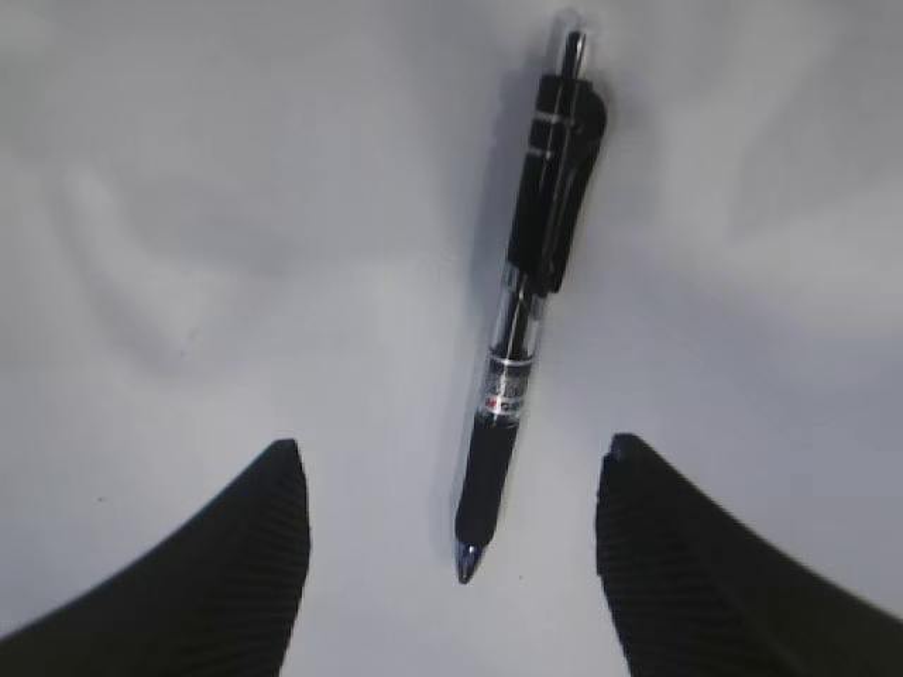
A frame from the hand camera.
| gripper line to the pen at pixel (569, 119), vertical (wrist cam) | 5 centimetres up |
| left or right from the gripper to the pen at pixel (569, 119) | Right |
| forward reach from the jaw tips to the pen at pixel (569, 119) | 5 centimetres |
